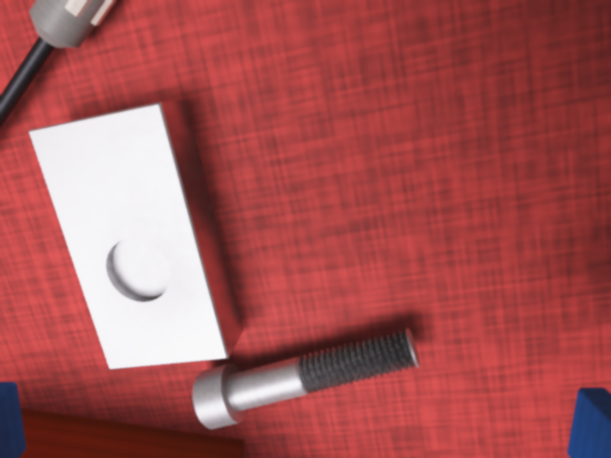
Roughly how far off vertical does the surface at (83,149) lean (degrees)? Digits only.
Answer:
90
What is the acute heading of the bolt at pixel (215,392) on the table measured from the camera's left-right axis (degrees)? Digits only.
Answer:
21
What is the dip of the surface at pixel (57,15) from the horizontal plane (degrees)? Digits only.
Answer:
19
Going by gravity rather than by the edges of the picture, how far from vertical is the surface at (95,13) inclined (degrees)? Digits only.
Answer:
23
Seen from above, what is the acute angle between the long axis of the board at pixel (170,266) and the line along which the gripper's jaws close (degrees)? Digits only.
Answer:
78
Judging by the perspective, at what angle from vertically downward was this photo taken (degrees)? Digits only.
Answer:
19
